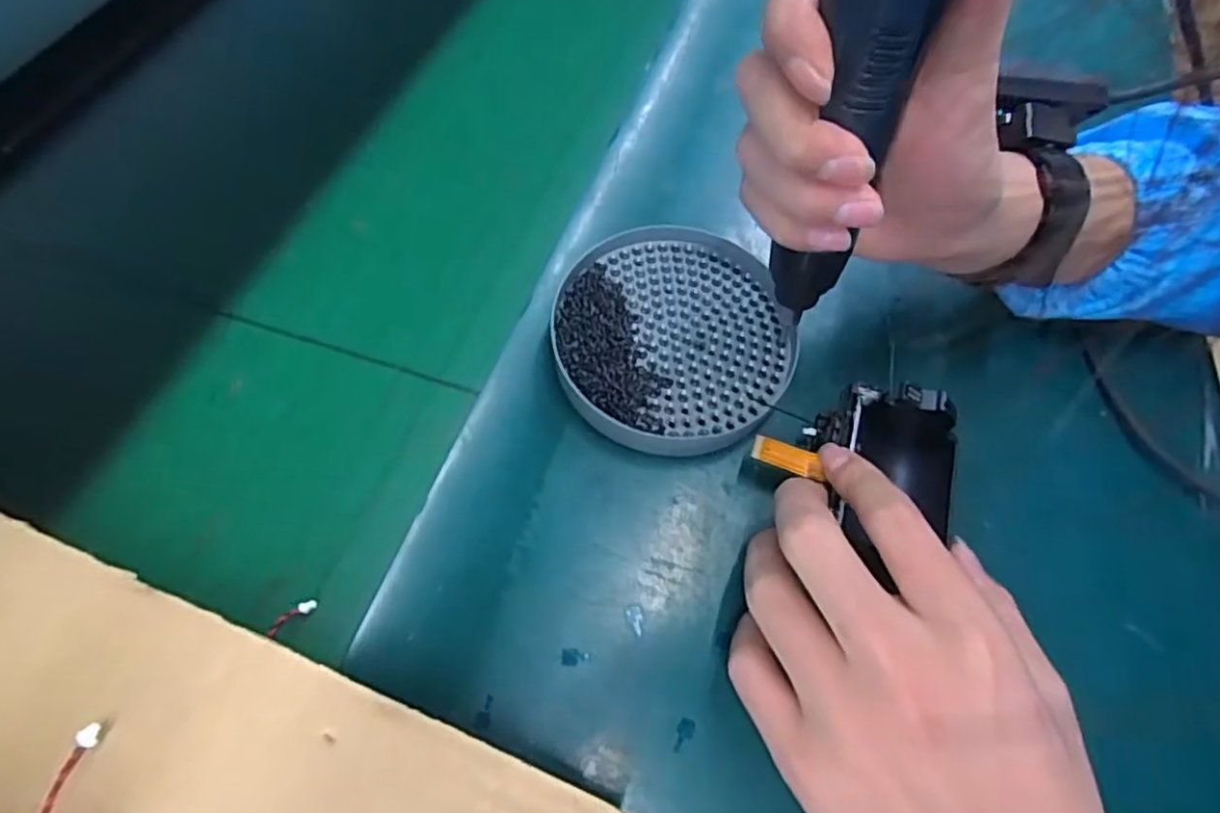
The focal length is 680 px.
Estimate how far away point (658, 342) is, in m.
0.31
